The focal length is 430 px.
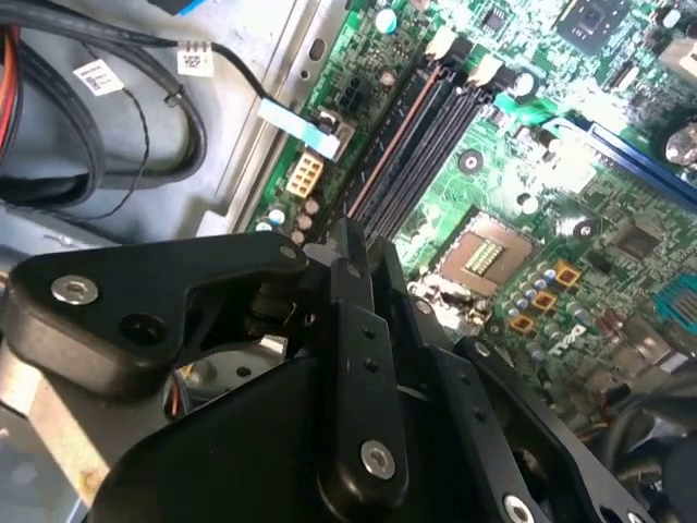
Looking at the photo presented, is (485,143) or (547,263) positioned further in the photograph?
(547,263)

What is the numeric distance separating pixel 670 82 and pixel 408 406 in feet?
0.633

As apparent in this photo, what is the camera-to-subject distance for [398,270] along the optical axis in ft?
0.465

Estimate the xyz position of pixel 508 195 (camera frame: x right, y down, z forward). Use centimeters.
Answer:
(7.9, -3.2, 21.1)

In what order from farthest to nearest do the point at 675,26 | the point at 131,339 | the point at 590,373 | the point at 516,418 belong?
the point at 590,373, the point at 675,26, the point at 516,418, the point at 131,339

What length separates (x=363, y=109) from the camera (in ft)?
0.610

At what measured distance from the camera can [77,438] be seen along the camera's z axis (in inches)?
2.40

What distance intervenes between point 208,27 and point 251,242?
13.2 cm

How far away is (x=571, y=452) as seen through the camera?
88mm

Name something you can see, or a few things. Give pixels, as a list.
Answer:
- thin reddish-brown strip (398, 135)

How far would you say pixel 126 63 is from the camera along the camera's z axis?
0.186m

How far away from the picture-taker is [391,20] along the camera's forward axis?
0.164m

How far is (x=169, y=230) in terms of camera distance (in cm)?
23.4

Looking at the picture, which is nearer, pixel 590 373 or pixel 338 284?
pixel 338 284

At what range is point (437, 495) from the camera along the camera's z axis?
0.068 m

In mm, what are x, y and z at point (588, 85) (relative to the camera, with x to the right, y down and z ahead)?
(104, -76, 185)

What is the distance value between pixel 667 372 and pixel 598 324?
4.2 cm

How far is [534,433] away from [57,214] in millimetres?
236
